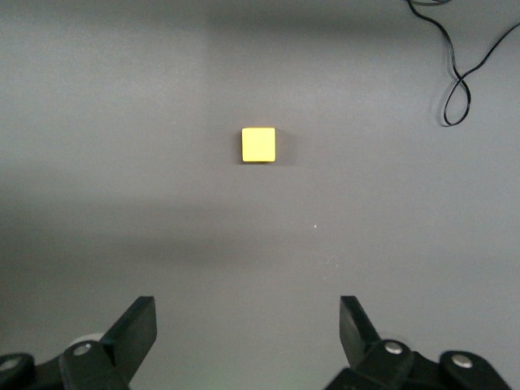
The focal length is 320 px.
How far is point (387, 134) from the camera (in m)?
0.514
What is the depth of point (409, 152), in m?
0.519
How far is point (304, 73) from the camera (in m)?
0.497
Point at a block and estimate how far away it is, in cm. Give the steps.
Location: (258, 145)
Edge pixels: (258, 127), (258, 162)
Apparent size = 162 - 127 = 35 px
True size ≈ 5.2 cm
Distance from the camera = focal length × true size / apparent size = 320 × 5.2 / 35 = 47.5 cm
